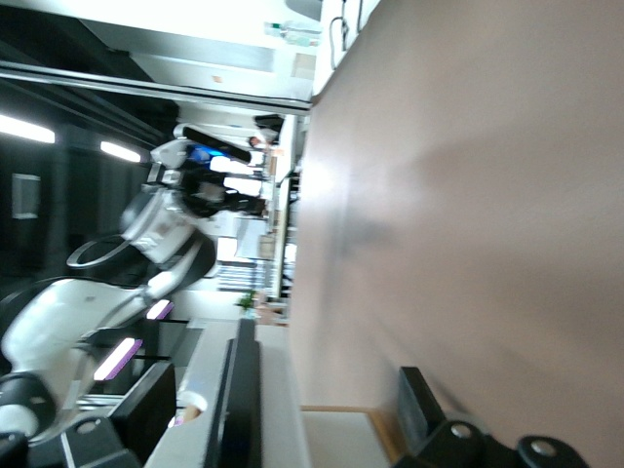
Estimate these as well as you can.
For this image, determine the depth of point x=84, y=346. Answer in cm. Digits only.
56.1
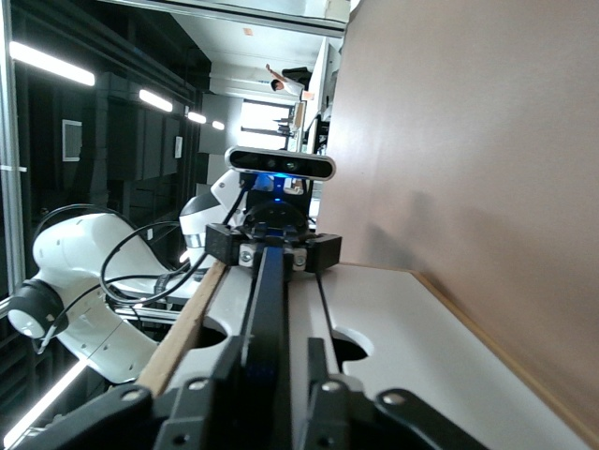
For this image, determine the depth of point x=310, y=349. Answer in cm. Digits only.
14.6
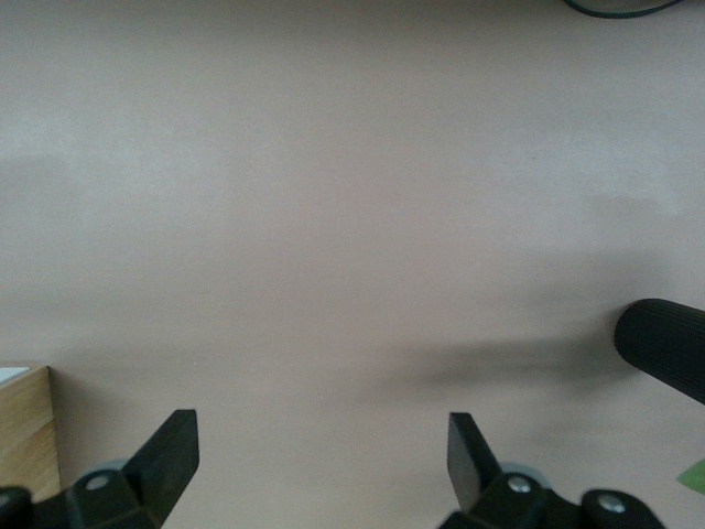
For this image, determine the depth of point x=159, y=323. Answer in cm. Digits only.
55.7
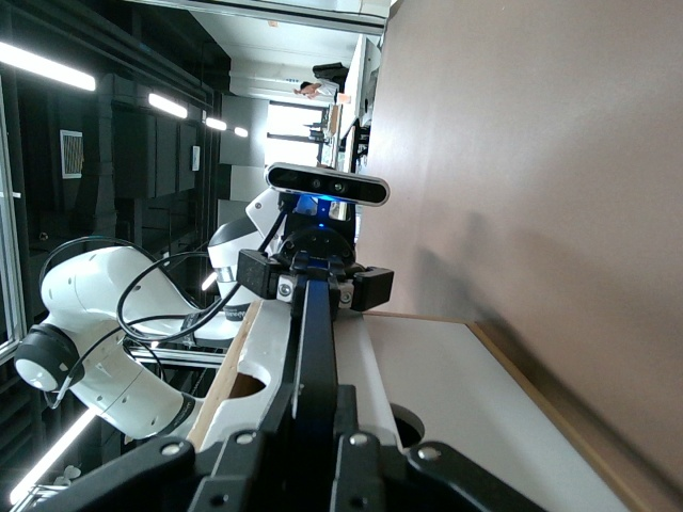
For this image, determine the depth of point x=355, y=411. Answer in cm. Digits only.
13.9
